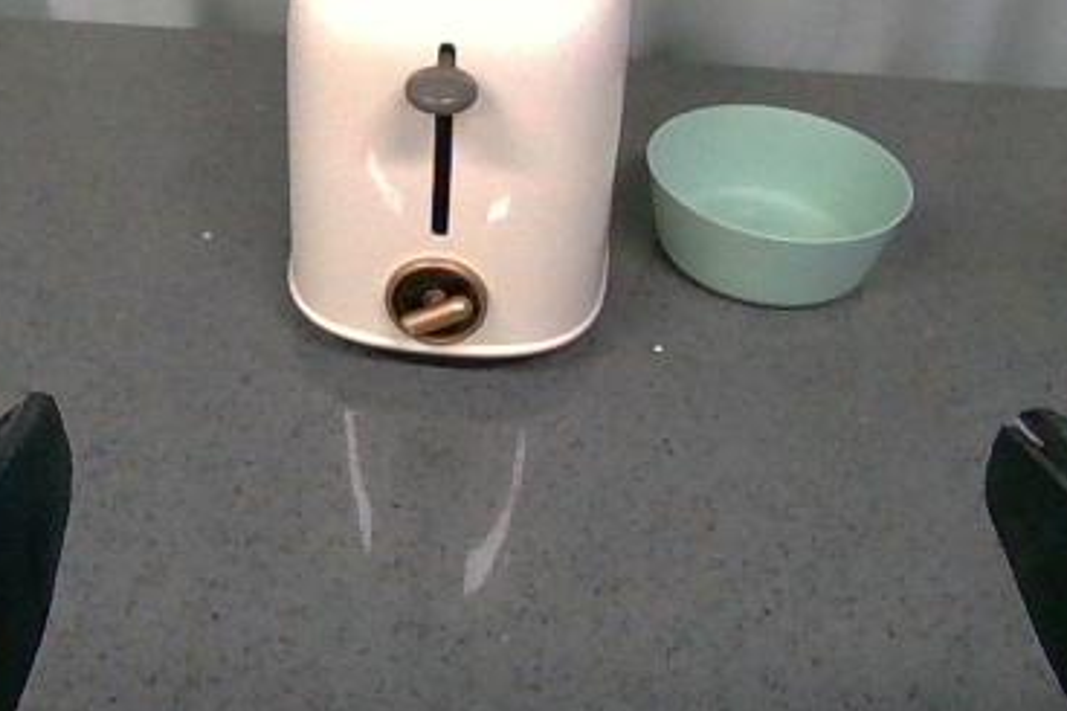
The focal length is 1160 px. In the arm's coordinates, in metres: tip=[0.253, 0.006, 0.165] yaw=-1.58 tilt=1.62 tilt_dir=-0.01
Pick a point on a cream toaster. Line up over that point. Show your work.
Cream toaster: pixel (459, 74)
Spot straight below the gripper: below the image
Offset right in the image ≈ 0.007 m
Offset up in the image ≈ 0.281 m
Image right, in the arm's axes = (cos(yaw), sin(yaw)) = (cos(-1.58), sin(-1.58)) = (-0.009, -1.000)
Image up, in the arm's axes = (-sin(yaw), cos(yaw)) = (1.000, -0.009)
Move = offset right * image right + offset up * image up = 0.007 * (-0.009, -1.000) + 0.281 * (1.000, -0.009) = (0.281, -0.010) m
Target = tip + move = (0.253, 0.006) + (0.281, -0.010) = (0.534, -0.004) m
Distance to move = sqrt(0.281^2 + (-0.010)^2) = 0.281 m
Lined up before the move (within 0.02 m)? 0.281 >= 0.02, so no
